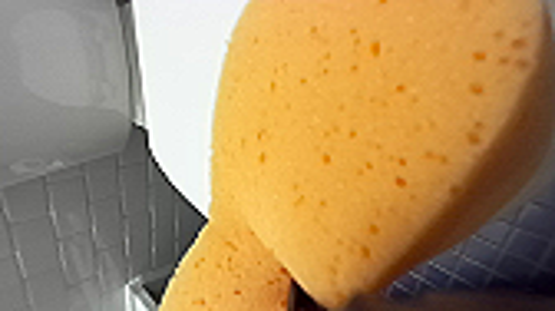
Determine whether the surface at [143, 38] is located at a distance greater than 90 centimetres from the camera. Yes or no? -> no
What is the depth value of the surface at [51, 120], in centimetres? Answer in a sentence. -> Seen from the camera, the surface at [51, 120] lies at a depth of 48.8 centimetres.
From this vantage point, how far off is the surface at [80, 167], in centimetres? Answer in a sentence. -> In this image, the depth of the surface at [80, 167] is roughly 69.9 centimetres.
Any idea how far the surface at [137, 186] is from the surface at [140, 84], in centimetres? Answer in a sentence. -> The direct distance between the surface at [137, 186] and the surface at [140, 84] works out to 39.4 centimetres.
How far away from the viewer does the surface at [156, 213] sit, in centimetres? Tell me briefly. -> The surface at [156, 213] is at a depth of 90.6 centimetres.
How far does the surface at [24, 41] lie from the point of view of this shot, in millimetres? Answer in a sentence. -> The surface at [24, 41] appears at a camera distance of 437 millimetres.
